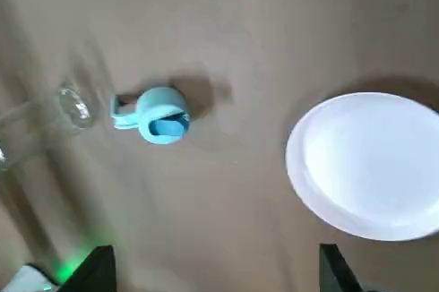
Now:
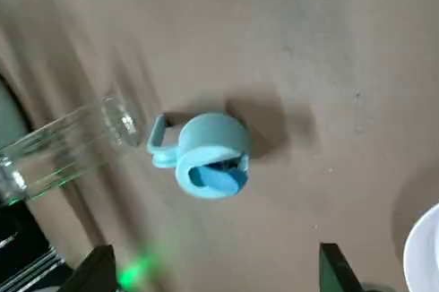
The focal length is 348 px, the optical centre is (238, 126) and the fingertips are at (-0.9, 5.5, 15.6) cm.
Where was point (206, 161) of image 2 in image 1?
[161, 115]
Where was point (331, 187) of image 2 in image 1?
[244, 130]
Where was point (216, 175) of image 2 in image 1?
[168, 123]
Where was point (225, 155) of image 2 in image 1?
[174, 110]
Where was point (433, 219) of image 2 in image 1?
[302, 125]
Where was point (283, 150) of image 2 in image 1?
[211, 111]
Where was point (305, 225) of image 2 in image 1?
[228, 161]
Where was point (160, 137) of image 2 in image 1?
[117, 111]
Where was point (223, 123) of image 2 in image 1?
[169, 91]
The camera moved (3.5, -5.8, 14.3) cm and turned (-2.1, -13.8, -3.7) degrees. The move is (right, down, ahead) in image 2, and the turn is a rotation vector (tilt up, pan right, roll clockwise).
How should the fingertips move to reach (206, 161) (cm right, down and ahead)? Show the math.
In image 1: (161, 115)
Lens distortion: small
Without the rotation = (161, 115) rotated by (2.1, 13.8, 3.7) degrees = (247, 100)
Disparity in y = 100 − 161 = -61 px
Pixels from centre = 100 − 126 = -26 px
Depth = (focal length × move down − pixels from centre × move ahead) / disparity = (348 × (-5.8) − (-26) × 14.3) / (-61) = (-2018.4 − (-371.8)) / (-61) = -1646.6 / (-61) = 27.0 cm
Right of the camera = (x − centre x) × depth / focal length = (206 − 238) × 27.0 / 348 = -2.5 cm
Down from the camera = (y − centre y) × depth / focal length = (161 − 126) × 27.0 / 348 = 2.7 cm
From the fingertips = (right, down, depth) − fingertips = (-2.5, 2.7, 27.0) − (-0.9, 5.5, 15.6) = (-1.6, -2.8, 11.4) cm
Is that point where the fingertips would close? no
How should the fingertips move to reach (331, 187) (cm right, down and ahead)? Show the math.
In image 1: (244, 130)
Lens distortion: small
Without the rotation = (244, 130) rotated by (2.1, 13.8, 3.7) degrees = (330, 120)
Disparity in y = 120 − 187 = -67 px
Pixels from centre = 120 − 126 = -6 px
Depth = (focal length × move down − pixels from centre × move ahead) / disparity = (348 × (-5.8) − (-6) × 14.3) / (-67) = (-2018.4 − (-85.8)) / (-67) = -1932.6 / (-67) = 28.8 cm
Right of the camera = (x − centre x) × depth / focal length = (331 − 238) × 28.8 / 348 = 7.7 cm
Down from the camera = (y − centre y) × depth / focal length = (187 − 126) × 28.8 / 348 = 5.0 cm
From the fingertips = (right, down, depth) − fingertips = (7.7, 5.0, 28.8) − (-0.9, 5.5, 15.6) = (8.6, -0.5, 13.2) cm
Is that point where the fingertips would close? no
